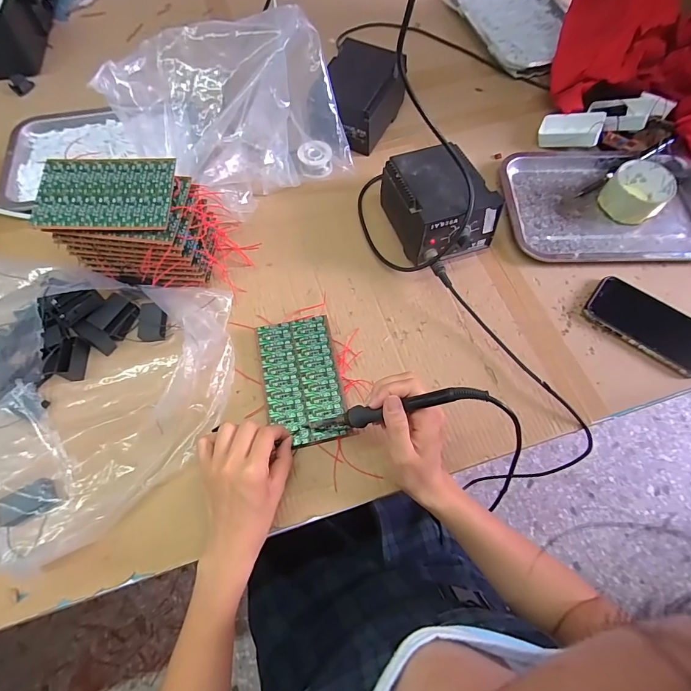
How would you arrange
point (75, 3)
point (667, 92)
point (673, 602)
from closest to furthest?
point (667, 92) < point (75, 3) < point (673, 602)

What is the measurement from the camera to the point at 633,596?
40.08 inches

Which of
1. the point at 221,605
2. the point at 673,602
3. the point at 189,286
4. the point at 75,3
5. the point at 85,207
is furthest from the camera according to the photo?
the point at 673,602

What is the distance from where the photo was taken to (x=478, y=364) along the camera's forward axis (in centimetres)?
48.8

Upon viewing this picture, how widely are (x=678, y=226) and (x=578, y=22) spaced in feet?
1.264

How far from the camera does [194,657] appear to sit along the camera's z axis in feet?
1.105

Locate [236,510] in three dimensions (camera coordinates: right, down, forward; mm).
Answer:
(-101, 152, 355)

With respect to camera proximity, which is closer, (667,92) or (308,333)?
(308,333)

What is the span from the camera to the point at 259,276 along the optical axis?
54.8 centimetres

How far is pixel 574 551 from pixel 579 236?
92.1 cm

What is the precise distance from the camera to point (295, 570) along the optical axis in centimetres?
56.1

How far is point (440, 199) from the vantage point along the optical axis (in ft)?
1.589

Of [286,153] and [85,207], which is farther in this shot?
[286,153]

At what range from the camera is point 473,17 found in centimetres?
79.9

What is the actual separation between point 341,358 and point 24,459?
351mm

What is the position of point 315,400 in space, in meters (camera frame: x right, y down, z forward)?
(-0.036, 0.066, 0.459)

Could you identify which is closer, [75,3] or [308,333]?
[308,333]

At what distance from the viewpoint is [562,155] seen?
629 millimetres

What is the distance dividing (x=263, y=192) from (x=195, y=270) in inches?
7.38

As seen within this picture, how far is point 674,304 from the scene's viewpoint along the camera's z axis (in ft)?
1.720

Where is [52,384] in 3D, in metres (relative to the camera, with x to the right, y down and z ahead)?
(-0.364, 0.048, 0.480)

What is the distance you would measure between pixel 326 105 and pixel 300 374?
14.70 inches

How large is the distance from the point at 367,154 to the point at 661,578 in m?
1.309
